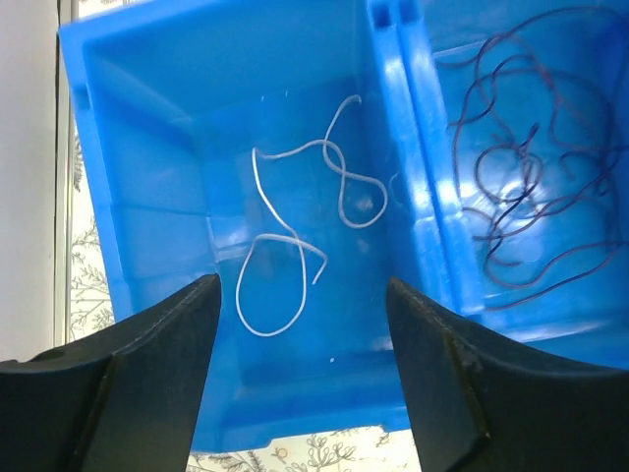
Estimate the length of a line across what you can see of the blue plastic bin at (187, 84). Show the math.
Actual span ≈ 14.9 cm
Opposite edges: (102, 247), (430, 186)
Span in the image = √((430 − 102)² + (247 − 186)²) = 334 px
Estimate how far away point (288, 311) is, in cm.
27.8
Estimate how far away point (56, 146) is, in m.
0.326
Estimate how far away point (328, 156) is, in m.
0.271
